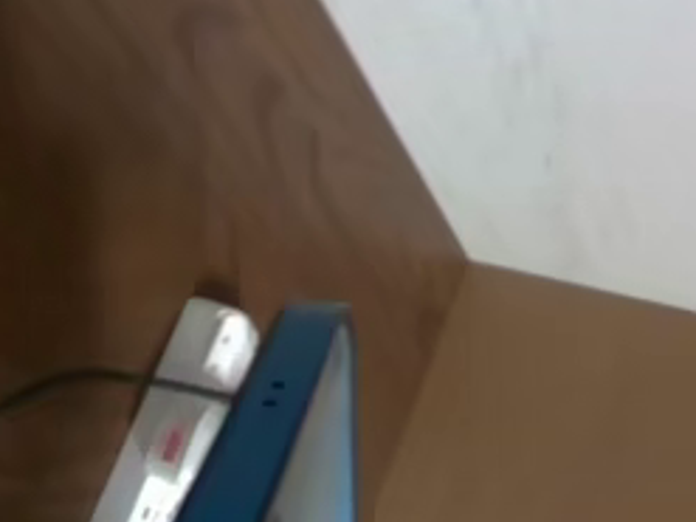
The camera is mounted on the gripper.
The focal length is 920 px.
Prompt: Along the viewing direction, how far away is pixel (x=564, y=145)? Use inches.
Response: 26.3 in, roughly.

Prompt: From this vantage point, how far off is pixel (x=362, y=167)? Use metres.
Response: 0.722 m from the camera.

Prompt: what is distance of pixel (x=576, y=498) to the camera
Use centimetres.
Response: Roughly 84.2 cm from the viewpoint.

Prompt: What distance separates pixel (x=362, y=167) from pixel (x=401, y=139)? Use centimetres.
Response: About 6.6 cm, straight-line.

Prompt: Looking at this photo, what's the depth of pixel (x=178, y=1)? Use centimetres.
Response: About 48.2 cm.

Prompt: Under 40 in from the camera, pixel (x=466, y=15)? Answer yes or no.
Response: yes

